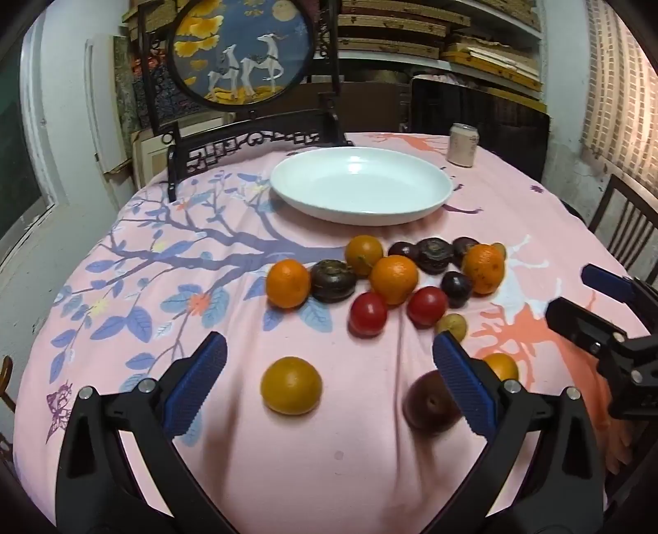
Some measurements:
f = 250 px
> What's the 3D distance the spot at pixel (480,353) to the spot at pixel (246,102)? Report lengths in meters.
around 0.541 meters
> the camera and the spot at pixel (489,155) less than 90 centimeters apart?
yes
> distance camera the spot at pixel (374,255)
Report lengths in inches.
around 8.5 inches
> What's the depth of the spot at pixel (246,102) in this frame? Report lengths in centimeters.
around 41.3 centimeters
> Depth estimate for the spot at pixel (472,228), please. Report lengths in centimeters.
around 29.1 centimeters
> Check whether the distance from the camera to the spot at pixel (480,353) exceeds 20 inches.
no
